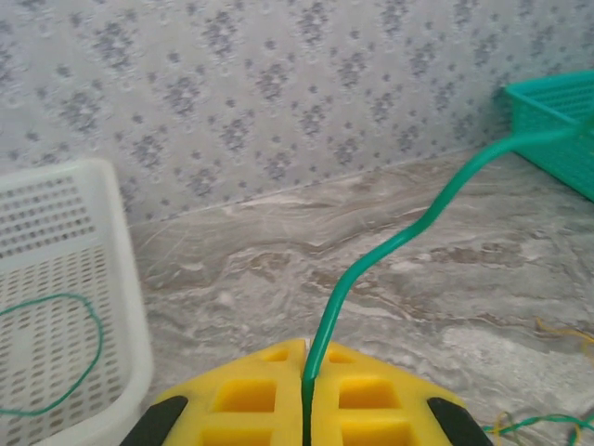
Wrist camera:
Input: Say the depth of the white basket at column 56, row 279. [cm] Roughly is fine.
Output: The white basket at column 56, row 279 sits about 43 cm away.
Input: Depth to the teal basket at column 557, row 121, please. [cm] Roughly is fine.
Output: I'd estimate 52 cm.
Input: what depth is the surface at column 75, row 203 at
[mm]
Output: It's about 456 mm away.
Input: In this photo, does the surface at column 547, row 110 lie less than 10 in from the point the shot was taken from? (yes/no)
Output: no
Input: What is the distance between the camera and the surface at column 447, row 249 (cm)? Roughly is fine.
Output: Close to 47 cm.
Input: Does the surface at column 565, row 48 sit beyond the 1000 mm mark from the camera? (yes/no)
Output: no
